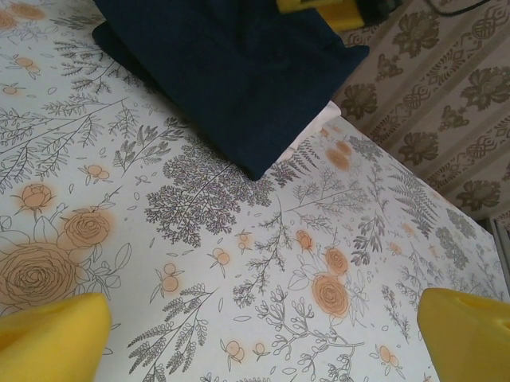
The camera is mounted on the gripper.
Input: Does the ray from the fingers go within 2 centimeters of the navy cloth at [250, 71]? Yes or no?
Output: No
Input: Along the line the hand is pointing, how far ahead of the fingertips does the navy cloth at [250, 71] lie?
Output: About 10.3 inches
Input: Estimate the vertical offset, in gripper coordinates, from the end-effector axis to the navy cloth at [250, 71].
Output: 1.8 inches up
